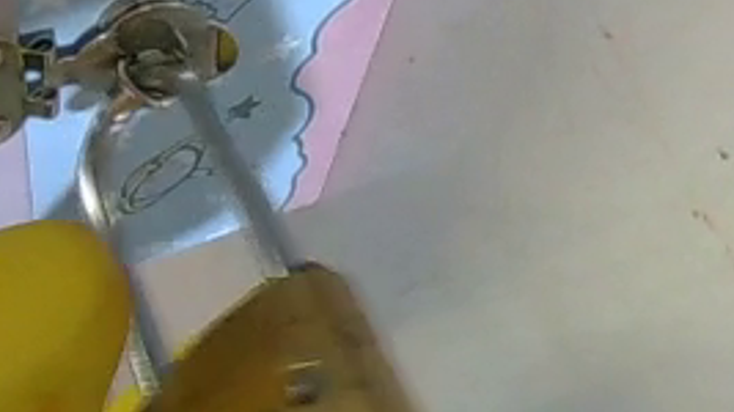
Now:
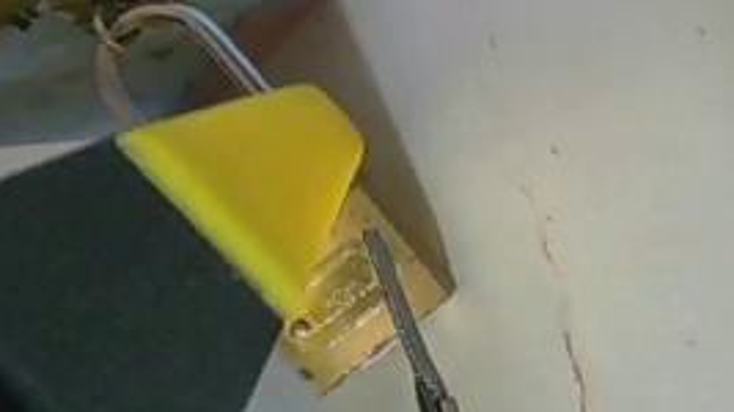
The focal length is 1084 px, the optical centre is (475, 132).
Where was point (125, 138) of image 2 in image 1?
moved
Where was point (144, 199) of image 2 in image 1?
moved
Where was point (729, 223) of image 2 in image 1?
out of view
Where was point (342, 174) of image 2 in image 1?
moved
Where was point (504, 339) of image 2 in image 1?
out of view
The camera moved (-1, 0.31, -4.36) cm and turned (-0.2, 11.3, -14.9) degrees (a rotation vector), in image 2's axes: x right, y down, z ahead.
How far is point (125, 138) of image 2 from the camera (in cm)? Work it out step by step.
Same point in image 1: it moved, so can't triangulate
Depth by eye ≈ 15.2 cm
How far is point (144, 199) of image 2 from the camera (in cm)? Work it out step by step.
Same point in image 1: it moved, so can't triangulate
Depth by eye ≈ 15.0 cm
